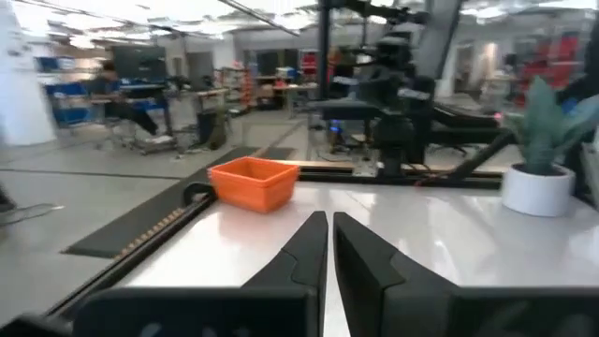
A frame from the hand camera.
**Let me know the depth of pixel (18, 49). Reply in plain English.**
I'd say 3.70 metres.

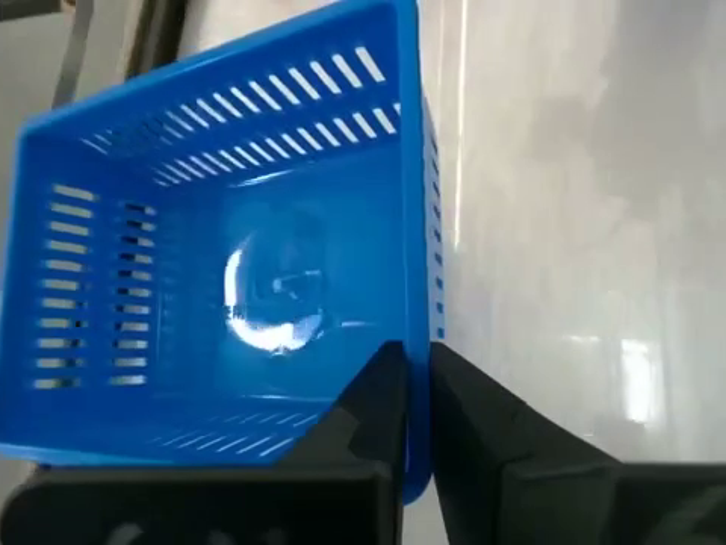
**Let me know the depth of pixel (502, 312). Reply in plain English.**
I'd say 0.21 metres.

